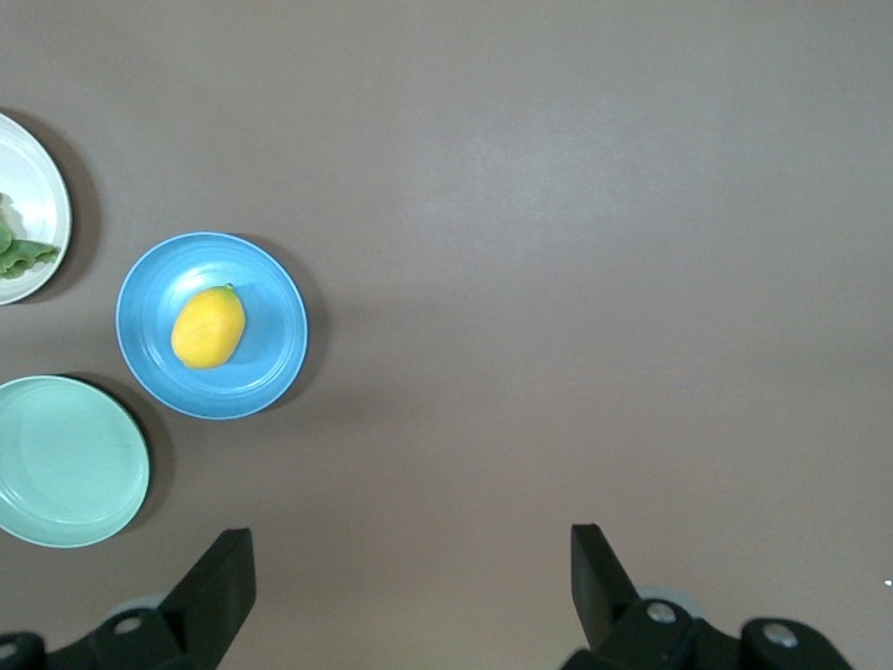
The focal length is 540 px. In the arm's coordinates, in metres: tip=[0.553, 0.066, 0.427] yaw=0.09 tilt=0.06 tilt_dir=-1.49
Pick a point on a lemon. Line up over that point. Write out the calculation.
Lemon: pixel (209, 327)
Going straight down, the gripper lands at: (436, 323)
Offset right in the image ≈ -0.220 m
Offset up in the image ≈ 0.009 m
Image right, in the arm's axes = (cos(yaw), sin(yaw)) = (cos(0.09), sin(0.09)) = (0.996, 0.090)
Image up, in the arm's axes = (-sin(yaw), cos(yaw)) = (-0.090, 0.996)
Move = offset right * image right + offset up * image up = -0.220 * (0.996, 0.090) + 0.009 * (-0.090, 0.996) = (-0.220, -0.011) m
Target = tip + move = (0.553, 0.066) + (-0.220, -0.011) = (0.333, 0.055) m
Length of the move = sqrt((-0.220)^2 + (-0.011)^2) = 0.220 m
Lined up before moving (within 0.02 m)? 0.220 >= 0.02, so no
